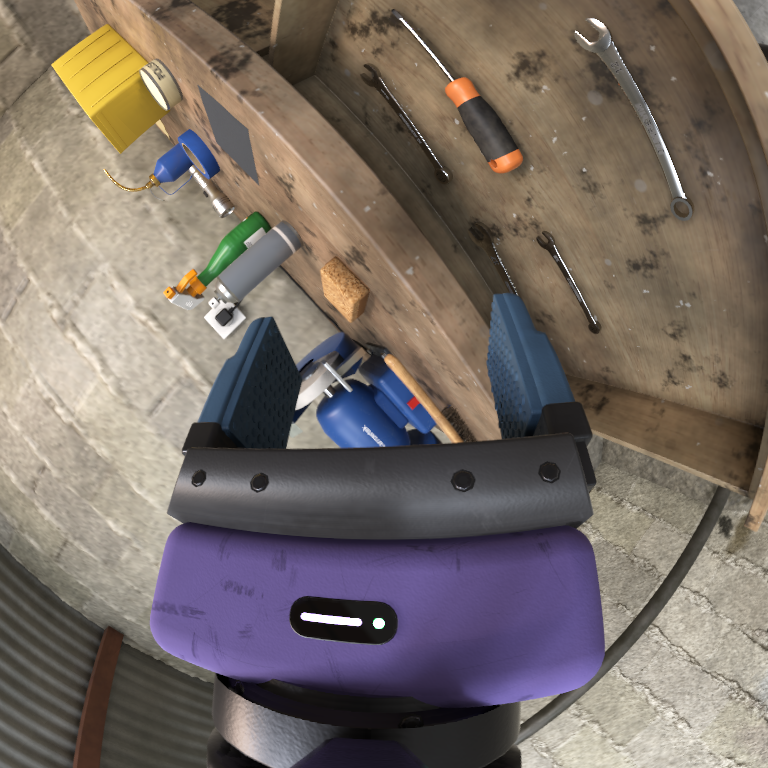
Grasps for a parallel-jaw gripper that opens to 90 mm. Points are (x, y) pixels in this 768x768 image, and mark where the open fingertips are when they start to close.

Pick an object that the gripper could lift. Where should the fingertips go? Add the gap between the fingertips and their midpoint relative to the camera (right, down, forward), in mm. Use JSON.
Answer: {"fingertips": [[401, 133], [424, 116]], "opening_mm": 55, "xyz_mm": [33, -305, 307]}

